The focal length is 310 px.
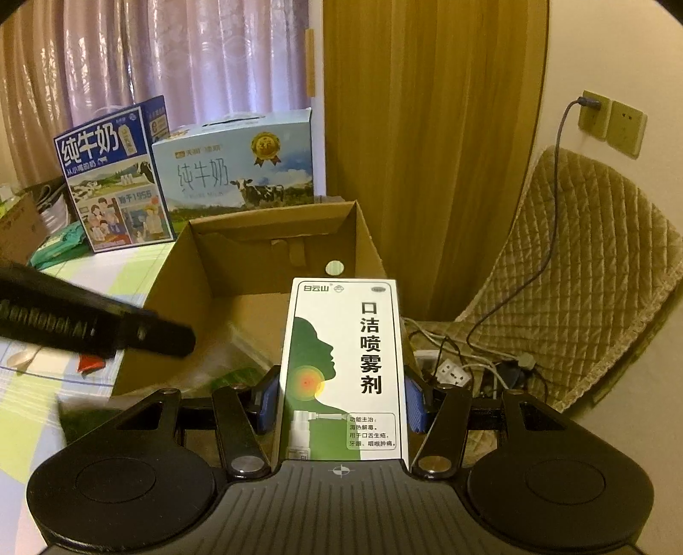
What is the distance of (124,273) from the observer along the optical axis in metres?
0.495

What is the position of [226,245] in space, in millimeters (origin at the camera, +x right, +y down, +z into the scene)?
(-143, -63, 383)

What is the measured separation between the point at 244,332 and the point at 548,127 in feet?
2.500

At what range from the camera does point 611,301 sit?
15.24 inches

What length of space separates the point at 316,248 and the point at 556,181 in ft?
1.624

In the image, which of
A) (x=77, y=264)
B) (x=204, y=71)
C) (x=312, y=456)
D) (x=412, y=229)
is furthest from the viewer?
(x=204, y=71)

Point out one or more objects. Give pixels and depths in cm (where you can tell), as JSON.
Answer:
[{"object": "pouch", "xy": [231, 376]}, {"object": "upright white-and-green spray carton", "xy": [341, 363], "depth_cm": 12.8}, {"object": "quilted chair cushion", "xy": [576, 273], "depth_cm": 47.7}]

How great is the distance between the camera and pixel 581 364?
444 mm

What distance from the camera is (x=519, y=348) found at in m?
0.645

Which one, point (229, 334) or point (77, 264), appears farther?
point (77, 264)

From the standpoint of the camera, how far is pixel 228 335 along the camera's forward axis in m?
0.390

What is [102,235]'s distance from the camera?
1.720 feet

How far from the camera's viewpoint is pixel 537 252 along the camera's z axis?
1.931ft

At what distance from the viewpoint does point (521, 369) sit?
24.48 inches

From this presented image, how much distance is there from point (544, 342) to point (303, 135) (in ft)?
1.977

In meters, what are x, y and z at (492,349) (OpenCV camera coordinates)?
(0.378, 0.133, 0.721)

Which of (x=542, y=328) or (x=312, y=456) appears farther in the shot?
(x=542, y=328)

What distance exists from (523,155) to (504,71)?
0.221 metres
